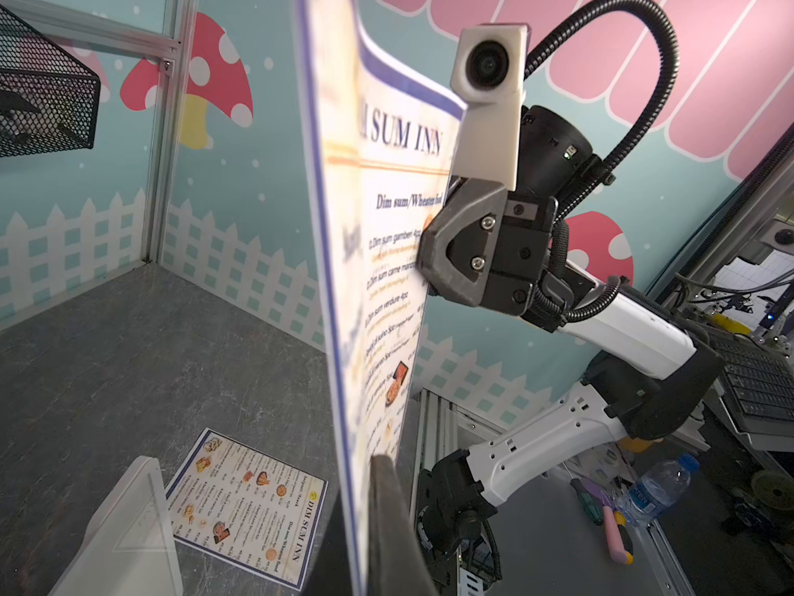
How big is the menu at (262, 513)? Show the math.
Physical size ≈ 20.6 cm
Opposite edges: (174, 477), (313, 534)
Apparent size = sqrt((313 - 174)^2 + (534 - 477)^2) = 150 px
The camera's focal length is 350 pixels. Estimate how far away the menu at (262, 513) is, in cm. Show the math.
Distance from the camera = focal length * physical size / apparent size = 350 * 20.6 / 150 = 48.1 cm
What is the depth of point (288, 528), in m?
0.486
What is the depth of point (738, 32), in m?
0.501
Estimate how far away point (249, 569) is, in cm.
43.2
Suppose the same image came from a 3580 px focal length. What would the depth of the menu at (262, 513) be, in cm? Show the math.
Distance from the camera = focal length * physical size / apparent size = 3580 * 20.6 / 150 = 491.7 cm
